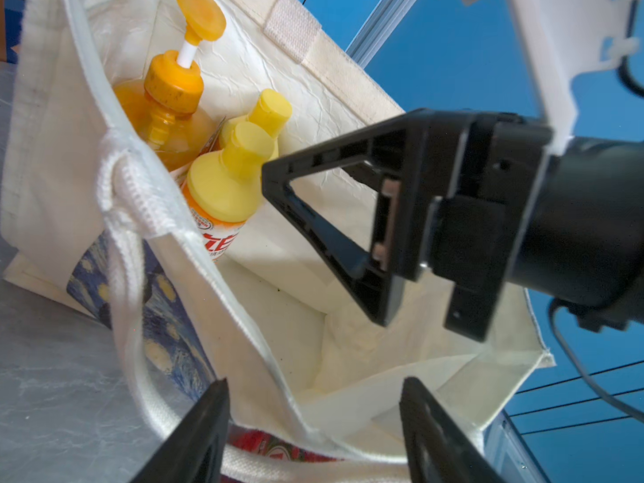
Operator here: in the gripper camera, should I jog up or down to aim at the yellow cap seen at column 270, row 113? Up from the camera's view.
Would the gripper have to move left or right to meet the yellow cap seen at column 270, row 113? Confirmed: left.
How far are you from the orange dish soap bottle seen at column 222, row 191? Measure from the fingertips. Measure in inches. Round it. 6 in in a straight line.
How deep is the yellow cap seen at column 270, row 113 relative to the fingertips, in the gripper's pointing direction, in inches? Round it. Approx. 7 in.
